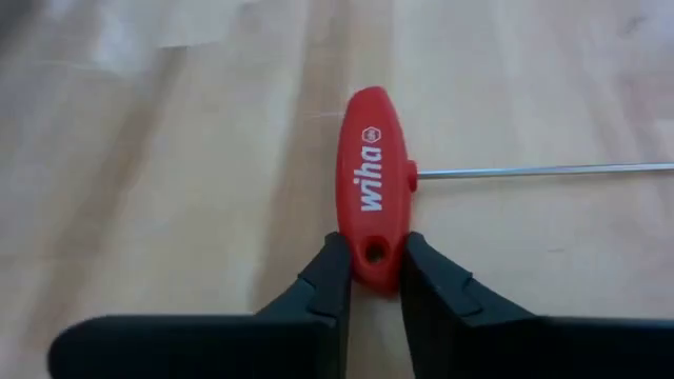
The range from the camera to pixel x=317, y=81 is 15cm.
The photo places pixel x=308, y=355 at a depth of 4cm.
The depth of pixel x=144, y=226 is 13cm.
Of pixel x=507, y=185 and pixel x=232, y=22, the shallower in depth is pixel x=507, y=185.
The segment joining pixel x=308, y=355 and pixel x=507, y=185 has a length of 10cm.
The camera sees pixel x=10, y=287 at a depth of 13cm.
